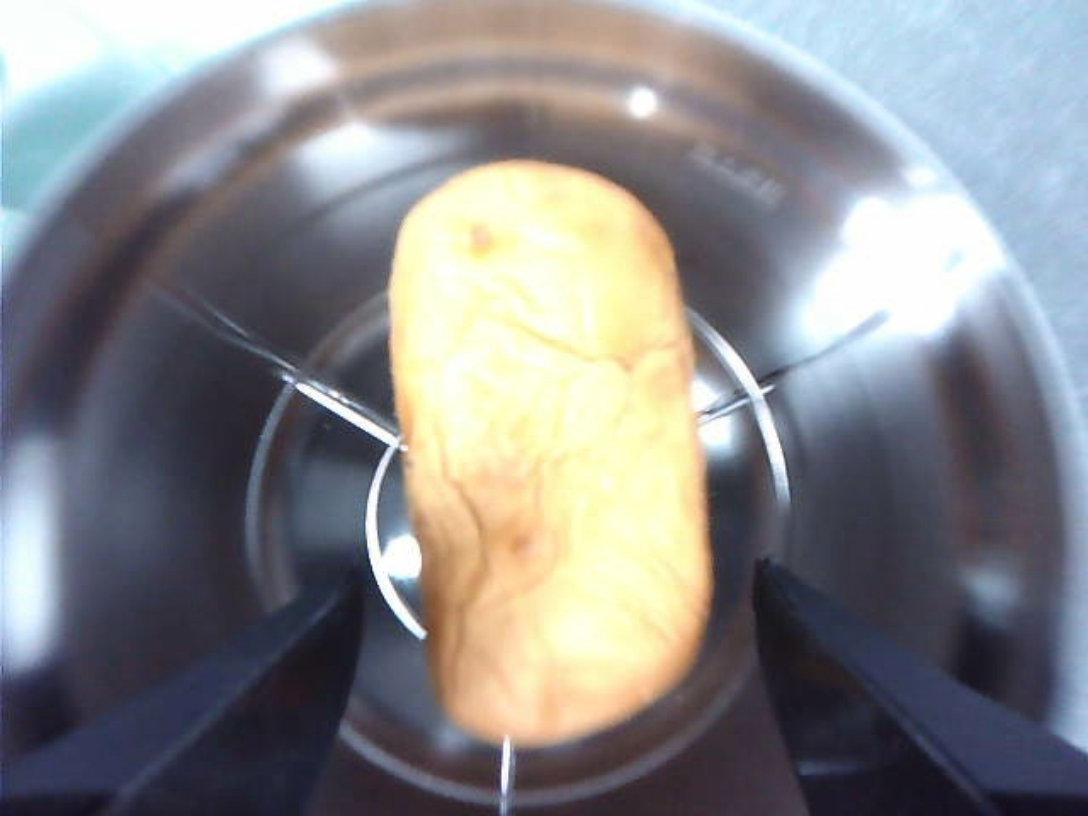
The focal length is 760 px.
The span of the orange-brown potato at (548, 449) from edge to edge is 4.4 centimetres.
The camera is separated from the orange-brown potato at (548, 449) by 10.7 centimetres.
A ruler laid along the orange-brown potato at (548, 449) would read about 8.5 centimetres.
